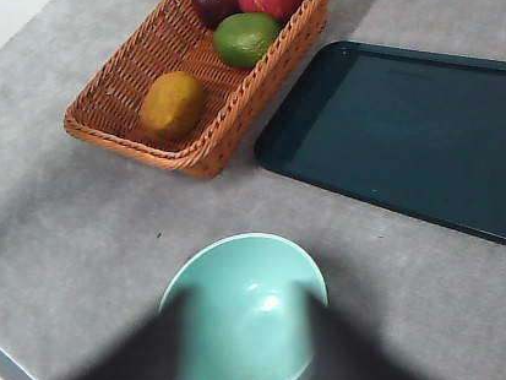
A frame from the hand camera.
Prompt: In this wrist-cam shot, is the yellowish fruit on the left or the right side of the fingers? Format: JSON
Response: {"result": "left"}

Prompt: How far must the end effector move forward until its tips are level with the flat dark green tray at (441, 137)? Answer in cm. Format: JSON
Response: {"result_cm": 32.1}

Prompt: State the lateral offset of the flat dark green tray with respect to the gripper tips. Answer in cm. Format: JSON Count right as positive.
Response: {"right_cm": 16.0}

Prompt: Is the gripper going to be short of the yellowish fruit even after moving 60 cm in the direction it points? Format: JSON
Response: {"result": false}

